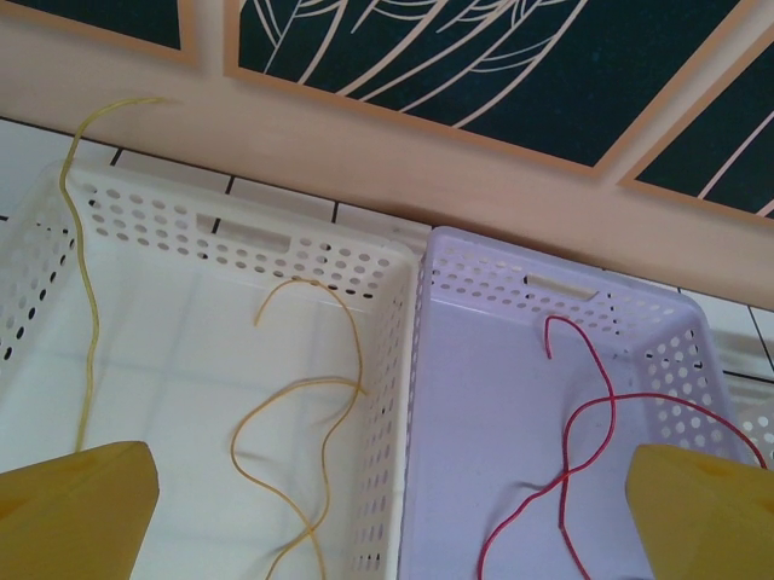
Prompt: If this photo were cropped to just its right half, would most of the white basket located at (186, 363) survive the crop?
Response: no

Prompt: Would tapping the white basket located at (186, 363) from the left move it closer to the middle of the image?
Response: yes

